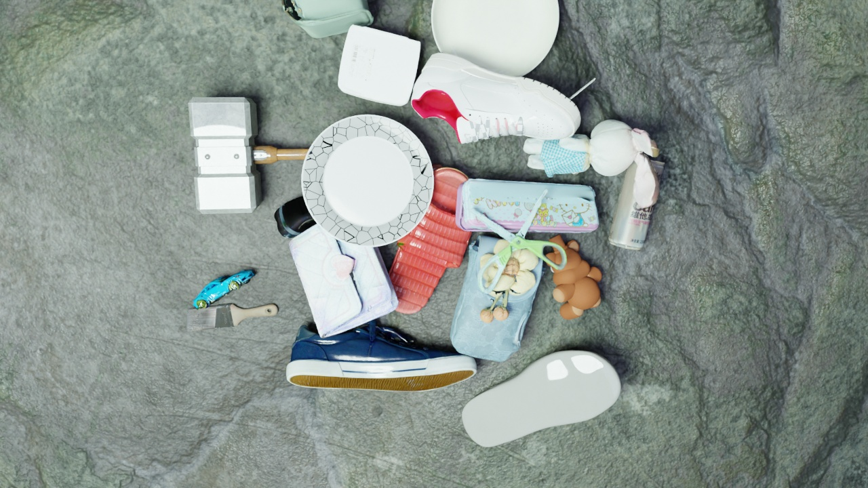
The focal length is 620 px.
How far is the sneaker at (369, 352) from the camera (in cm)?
98.2
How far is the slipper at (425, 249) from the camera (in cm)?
94.3
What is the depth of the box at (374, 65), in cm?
91.5
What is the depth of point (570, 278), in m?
0.933
